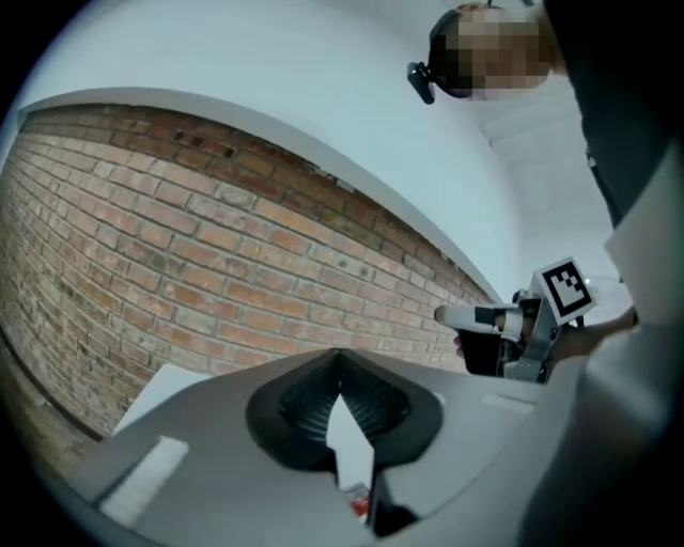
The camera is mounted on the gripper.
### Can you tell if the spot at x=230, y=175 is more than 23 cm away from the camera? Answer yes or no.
yes

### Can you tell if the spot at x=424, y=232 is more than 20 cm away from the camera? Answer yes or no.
yes

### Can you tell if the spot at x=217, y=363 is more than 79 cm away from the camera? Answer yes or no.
no

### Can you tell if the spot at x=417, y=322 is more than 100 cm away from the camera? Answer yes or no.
no

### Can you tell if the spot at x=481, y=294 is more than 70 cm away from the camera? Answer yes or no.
yes

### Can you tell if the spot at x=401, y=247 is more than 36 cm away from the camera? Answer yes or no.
yes

